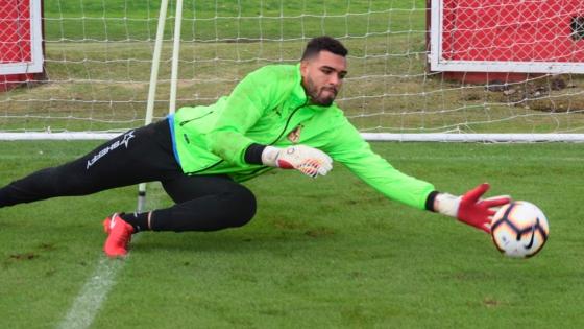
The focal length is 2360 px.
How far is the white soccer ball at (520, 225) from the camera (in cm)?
1172.7
